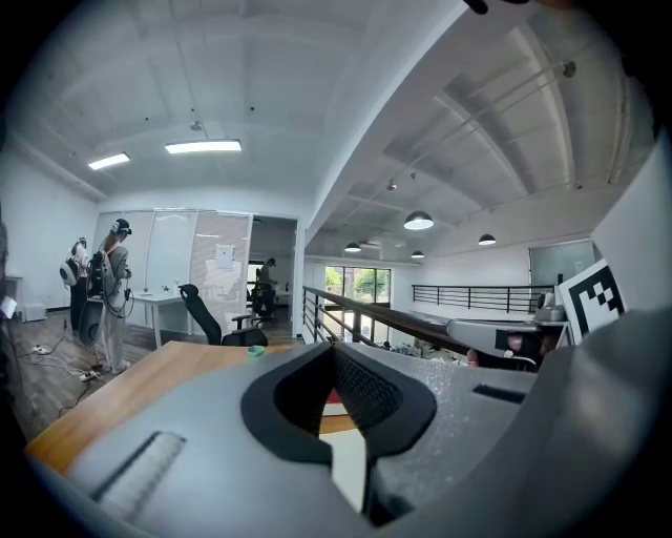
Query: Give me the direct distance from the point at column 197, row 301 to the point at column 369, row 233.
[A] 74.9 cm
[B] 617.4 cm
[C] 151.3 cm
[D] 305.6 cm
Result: B
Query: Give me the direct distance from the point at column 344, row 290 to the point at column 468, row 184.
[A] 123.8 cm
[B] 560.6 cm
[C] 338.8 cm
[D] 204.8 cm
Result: B
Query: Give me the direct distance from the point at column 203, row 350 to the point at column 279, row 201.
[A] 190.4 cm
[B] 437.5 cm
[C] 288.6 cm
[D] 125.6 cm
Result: C
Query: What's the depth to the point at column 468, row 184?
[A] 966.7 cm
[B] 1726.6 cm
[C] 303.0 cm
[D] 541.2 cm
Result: C
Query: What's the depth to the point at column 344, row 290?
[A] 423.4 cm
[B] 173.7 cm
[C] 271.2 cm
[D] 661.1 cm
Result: D
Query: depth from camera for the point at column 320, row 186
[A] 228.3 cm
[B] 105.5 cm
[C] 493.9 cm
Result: A
